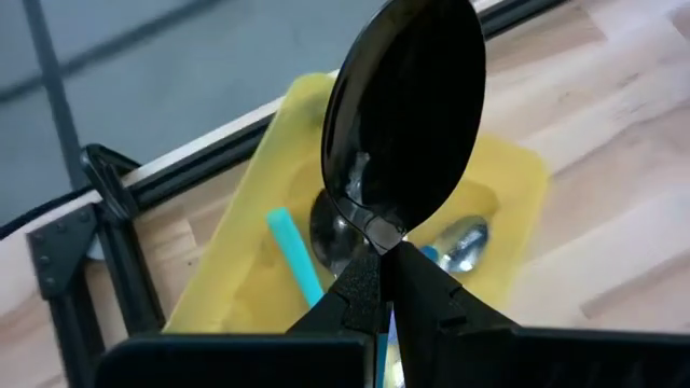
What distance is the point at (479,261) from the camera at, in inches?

10.5 inches or so.

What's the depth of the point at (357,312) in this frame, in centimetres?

About 6.4 centimetres from the camera.

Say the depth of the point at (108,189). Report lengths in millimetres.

About 275 millimetres from the camera.

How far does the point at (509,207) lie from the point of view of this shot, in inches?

Roughly 10.8 inches from the viewpoint.

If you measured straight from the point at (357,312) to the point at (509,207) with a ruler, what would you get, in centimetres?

Roughly 24.4 centimetres in a straight line.

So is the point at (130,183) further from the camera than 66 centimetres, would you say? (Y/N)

N

